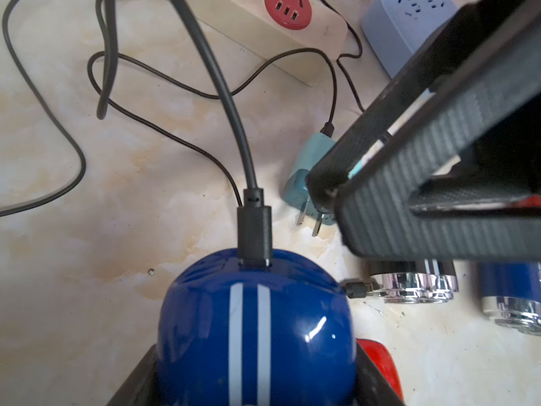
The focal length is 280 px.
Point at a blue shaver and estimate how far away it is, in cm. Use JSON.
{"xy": [255, 332], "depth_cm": 6.5}
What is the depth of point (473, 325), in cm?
21.0
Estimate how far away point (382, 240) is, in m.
0.063
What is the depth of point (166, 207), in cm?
16.7
